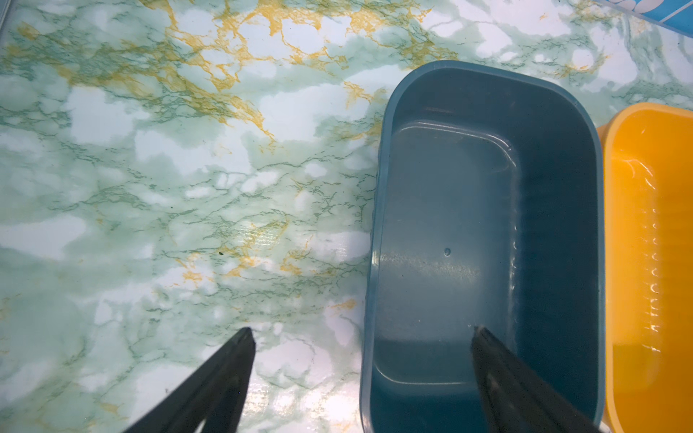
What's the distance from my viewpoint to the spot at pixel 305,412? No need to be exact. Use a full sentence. The camera depth at the spot at pixel 305,412 is 19cm.
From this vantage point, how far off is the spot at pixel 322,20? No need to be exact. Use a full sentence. The spot at pixel 322,20 is at a depth of 22cm.
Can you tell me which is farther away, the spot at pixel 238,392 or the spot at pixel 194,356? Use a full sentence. Of the pair the spot at pixel 238,392 and the spot at pixel 194,356, the one farther out is the spot at pixel 194,356.
